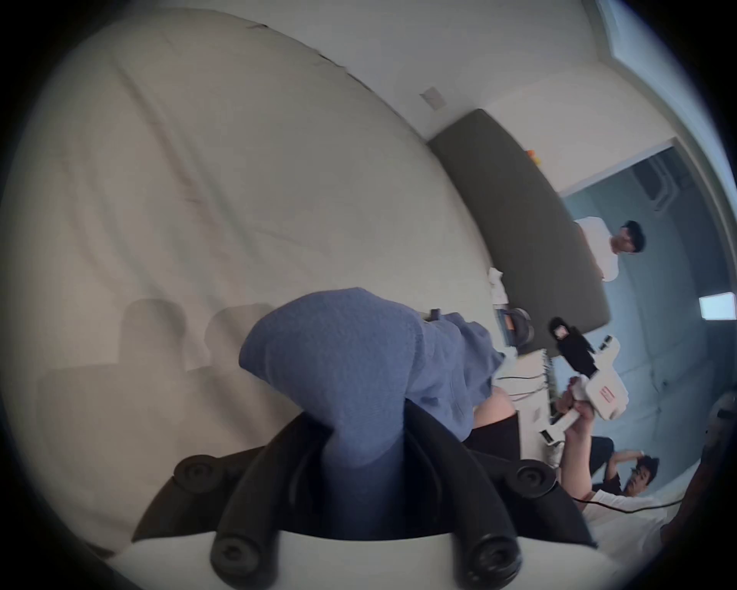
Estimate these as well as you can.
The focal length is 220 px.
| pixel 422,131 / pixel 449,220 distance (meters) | 1.06 |
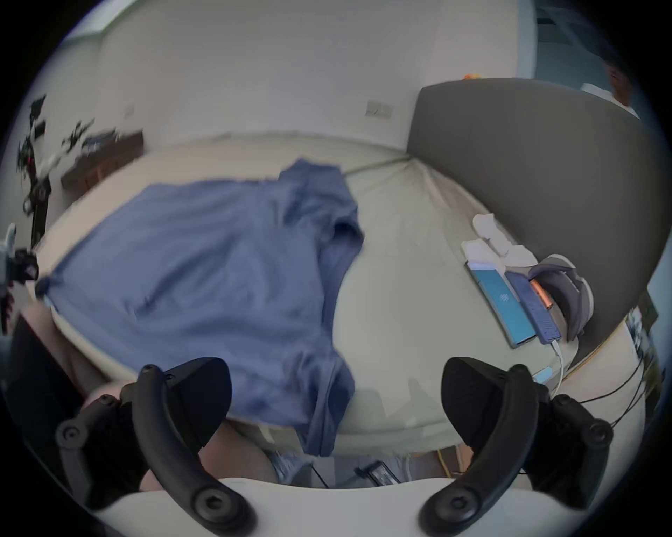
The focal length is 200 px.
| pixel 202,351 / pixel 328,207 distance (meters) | 0.29 |
